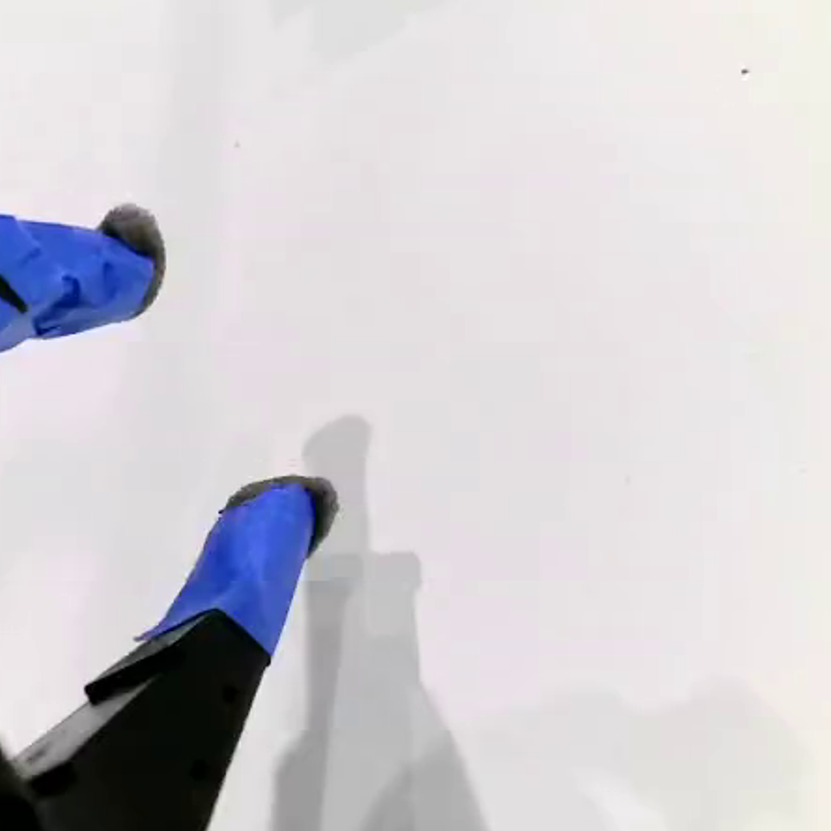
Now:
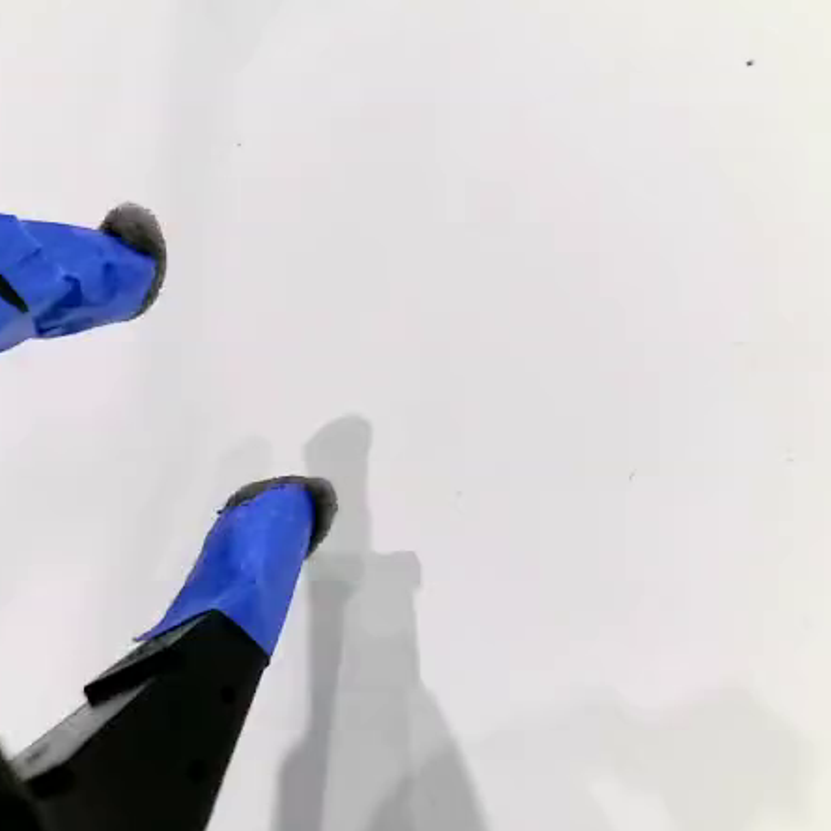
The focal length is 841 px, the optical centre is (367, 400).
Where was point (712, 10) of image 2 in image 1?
[713, 10]
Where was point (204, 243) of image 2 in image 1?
[202, 242]
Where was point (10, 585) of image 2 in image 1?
[7, 585]
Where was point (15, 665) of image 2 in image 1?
[13, 665]
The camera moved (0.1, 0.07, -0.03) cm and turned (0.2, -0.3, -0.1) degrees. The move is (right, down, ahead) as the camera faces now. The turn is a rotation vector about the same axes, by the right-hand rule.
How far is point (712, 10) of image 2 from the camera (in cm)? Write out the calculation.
In image 1: (713, 10)
Lens distortion: small
Corrected for the turn = (713, 10) rotated by (-0.2, 0.3, 0.1) degrees = (718, 13)
Disparity in x = 718 - 712 = 6 px, too small to triangulate
Estimated depth ≈ 13.6 cm
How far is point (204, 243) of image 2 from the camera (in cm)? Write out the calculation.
In image 1: (202, 242)
Lens distortion: small
Corrected for the turn = (202, 242) rotated by (-0.2, 0.3, 0.1) degrees = (207, 245)
Disparity in x = 207 - 204 = 3 px, too small to triangulate
Estimated depth ≈ 23.4 cm
